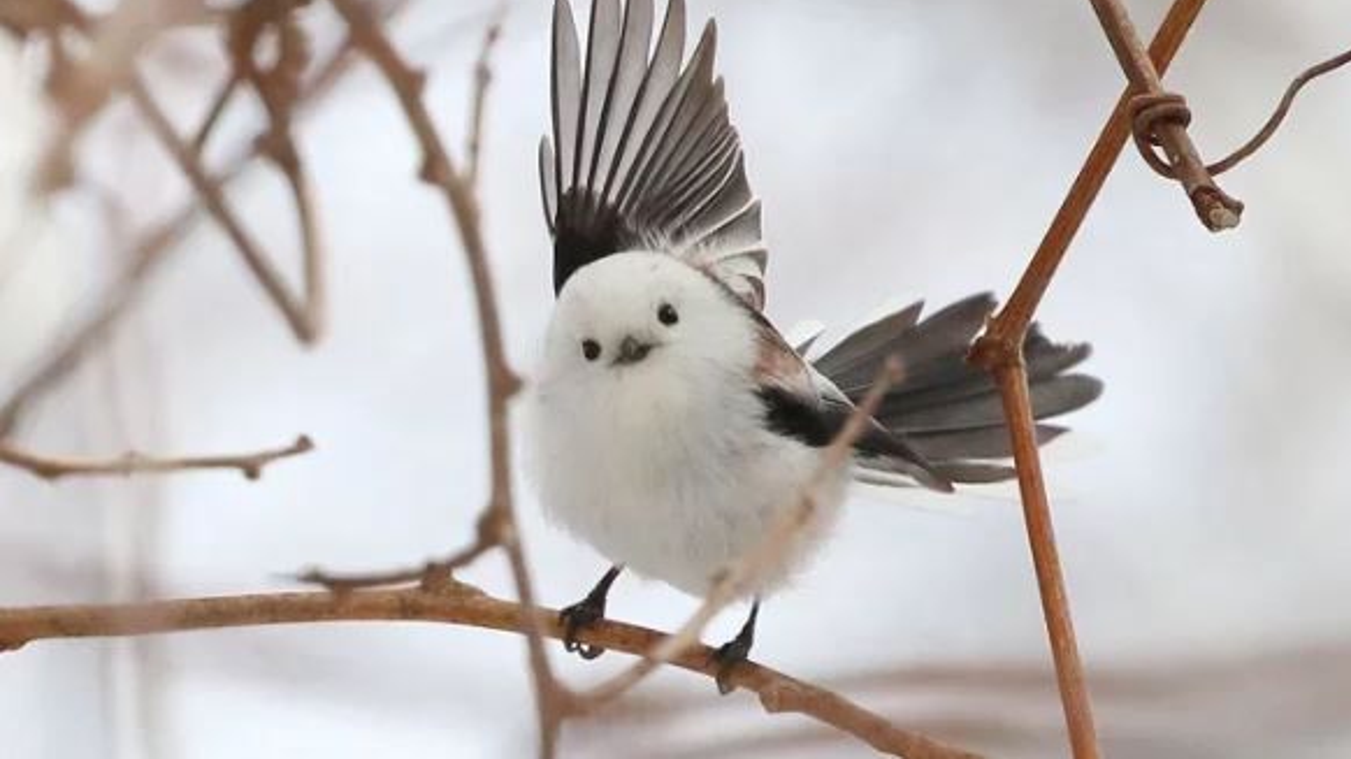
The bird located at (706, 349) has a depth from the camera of 0.50 m.
